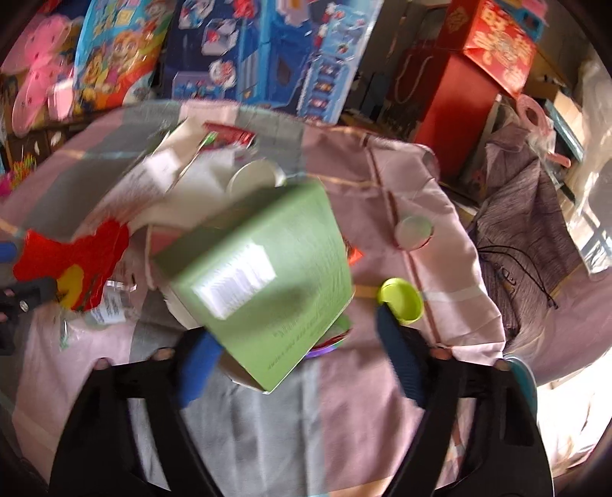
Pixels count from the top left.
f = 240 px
distance pixel 312,247 to pixel 275,278 (centimetres)	3
pixel 191,122 z-depth (centimetres)	17
depth difference (pixel 361,117 farther than pixel 275,278) (centimetres)	66
pixel 499,276 vs pixel 312,247 nearer	pixel 312,247
measured depth of pixel 178,85 (centimetres)	38
pixel 503,256 depth (from camera) (centimetres)	42
pixel 503,256 → pixel 178,85 length (centimetres)	86
